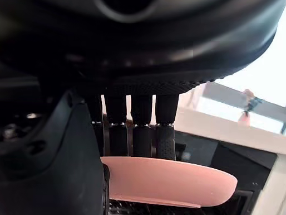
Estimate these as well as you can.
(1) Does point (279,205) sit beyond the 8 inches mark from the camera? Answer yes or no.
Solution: Yes.
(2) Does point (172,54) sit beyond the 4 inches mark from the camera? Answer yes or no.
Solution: No.
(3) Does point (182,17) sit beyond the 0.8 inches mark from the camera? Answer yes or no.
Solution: Yes.
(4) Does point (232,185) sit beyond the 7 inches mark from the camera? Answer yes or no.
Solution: No.
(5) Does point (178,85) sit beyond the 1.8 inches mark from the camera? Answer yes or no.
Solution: Yes.
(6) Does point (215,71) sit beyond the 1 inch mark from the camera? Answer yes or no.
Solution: Yes.
